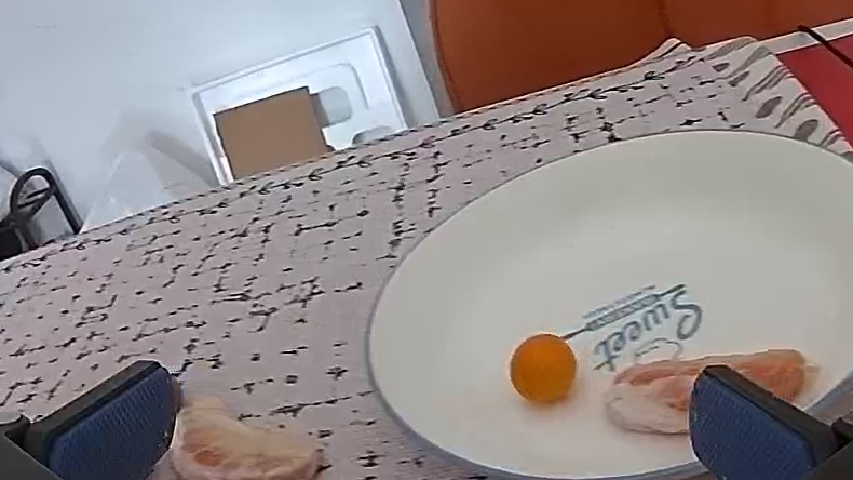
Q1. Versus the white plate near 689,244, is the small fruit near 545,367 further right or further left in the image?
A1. left

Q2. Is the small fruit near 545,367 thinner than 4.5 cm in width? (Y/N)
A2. Y

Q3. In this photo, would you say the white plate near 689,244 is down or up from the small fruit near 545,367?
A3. up

